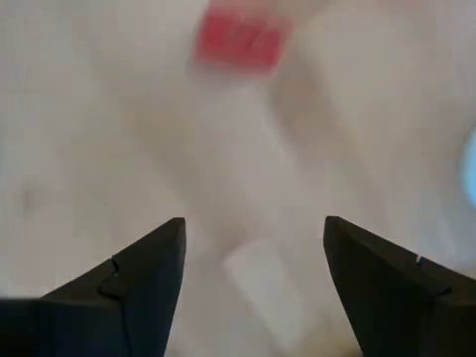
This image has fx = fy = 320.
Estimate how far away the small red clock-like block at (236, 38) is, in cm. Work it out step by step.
Physical span: about 4.7 cm
Endpoints: (198, 31), (282, 47)
Apparent span = sqrt((282 - 198)^2 + (47 - 31)^2) = 86 px
Distance = focal length * physical span / apparent span = 320 * 4.7 / 86 = 17.5 cm
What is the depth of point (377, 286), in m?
0.075
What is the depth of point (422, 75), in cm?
25.4
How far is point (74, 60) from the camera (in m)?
0.210
